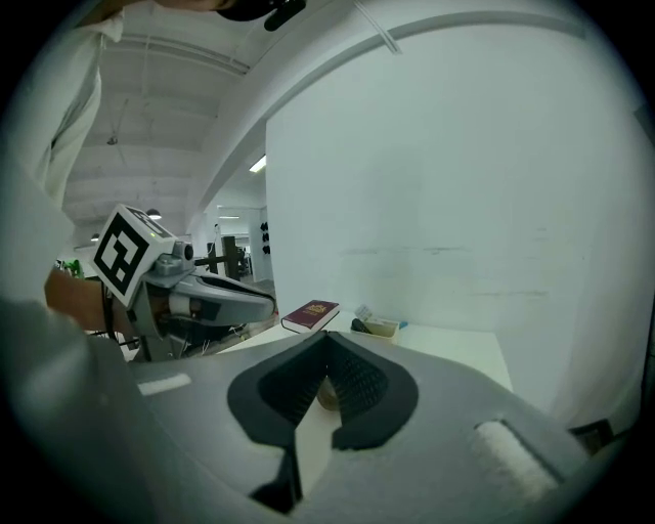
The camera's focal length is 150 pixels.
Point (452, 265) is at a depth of 15.8 inches.
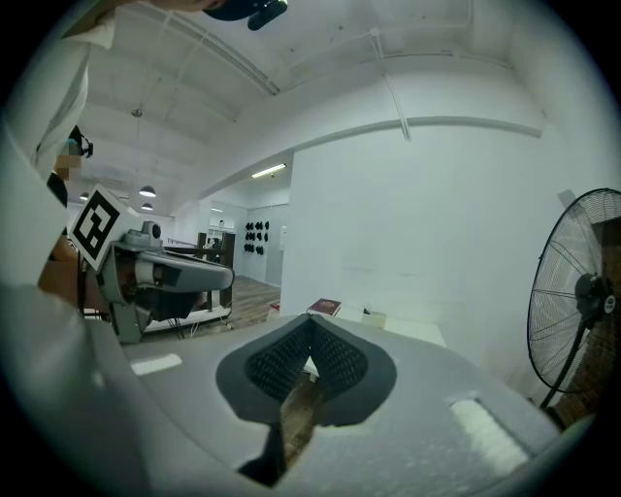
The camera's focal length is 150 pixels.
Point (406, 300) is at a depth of 28.8 inches.
